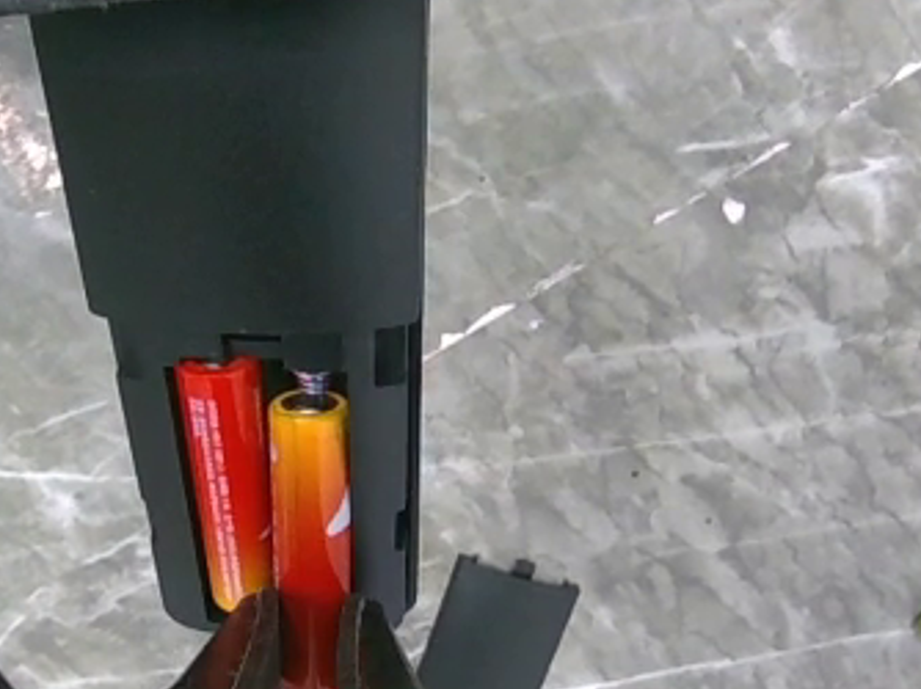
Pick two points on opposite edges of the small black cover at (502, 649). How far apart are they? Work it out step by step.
Physical size ≈ 3.7 cm
Opposite edges: (437, 623), (547, 667)
Size in pixels = √((547 - 437)² + (667 - 623)²) = 118 px
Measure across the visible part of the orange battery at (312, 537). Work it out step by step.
Physical size ≈ 1.0 cm
Opposite edges: (274, 539), (351, 537)
Size in pixels = √((351 - 274)² + (539 - 537)²) = 77 px
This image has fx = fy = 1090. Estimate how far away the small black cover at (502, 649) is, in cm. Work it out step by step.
Depth = focal length × physical size / size in pixels = 1090 × 3.7 / 118 = 34.2 cm
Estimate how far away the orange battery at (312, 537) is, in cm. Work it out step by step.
Depth = focal length × physical size / size in pixels = 1090 × 1.0 / 77 = 14.2 cm
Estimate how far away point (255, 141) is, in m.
0.107
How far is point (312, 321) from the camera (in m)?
0.119
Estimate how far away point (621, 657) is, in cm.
33.9
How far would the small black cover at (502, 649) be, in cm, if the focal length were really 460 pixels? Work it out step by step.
Depth = focal length × physical size / size in pixels = 460 × 3.7 / 118 = 14.4 cm
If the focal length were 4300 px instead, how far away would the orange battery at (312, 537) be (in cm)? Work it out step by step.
Depth = focal length × physical size / size in pixels = 4300 × 1.0 / 77 = 55.8 cm
